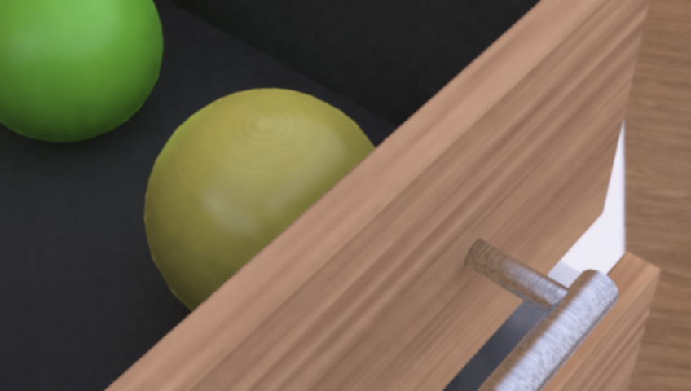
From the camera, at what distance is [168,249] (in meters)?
0.339

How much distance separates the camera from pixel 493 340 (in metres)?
0.468

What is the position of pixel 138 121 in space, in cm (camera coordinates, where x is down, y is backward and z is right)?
(-2.4, -43.2, -6.7)

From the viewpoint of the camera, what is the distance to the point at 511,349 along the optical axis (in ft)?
1.521

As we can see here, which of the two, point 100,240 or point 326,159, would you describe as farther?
point 100,240

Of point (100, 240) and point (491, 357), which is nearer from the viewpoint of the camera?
point (100, 240)

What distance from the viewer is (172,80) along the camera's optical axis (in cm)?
44.6

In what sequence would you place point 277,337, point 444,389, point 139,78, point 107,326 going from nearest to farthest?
point 277,337 < point 107,326 < point 139,78 < point 444,389

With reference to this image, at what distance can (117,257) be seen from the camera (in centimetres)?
39.3

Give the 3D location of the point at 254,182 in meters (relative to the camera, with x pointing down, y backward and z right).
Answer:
(-0.003, -0.327, -0.022)

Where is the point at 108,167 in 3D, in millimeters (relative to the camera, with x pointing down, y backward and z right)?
(-9, -418, -74)

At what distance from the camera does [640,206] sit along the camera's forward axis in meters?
1.985

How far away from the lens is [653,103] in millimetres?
2141

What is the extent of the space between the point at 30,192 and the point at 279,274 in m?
0.172

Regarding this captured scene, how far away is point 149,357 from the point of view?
9.71 inches

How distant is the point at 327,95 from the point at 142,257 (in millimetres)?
89

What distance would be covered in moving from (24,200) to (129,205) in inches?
1.28

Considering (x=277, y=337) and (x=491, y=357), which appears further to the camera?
(x=491, y=357)

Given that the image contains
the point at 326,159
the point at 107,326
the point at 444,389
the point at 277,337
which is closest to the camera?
the point at 277,337

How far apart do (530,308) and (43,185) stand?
6.39 inches

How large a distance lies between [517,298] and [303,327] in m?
0.122

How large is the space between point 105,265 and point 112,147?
49 millimetres

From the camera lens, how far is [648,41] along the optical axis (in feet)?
7.362
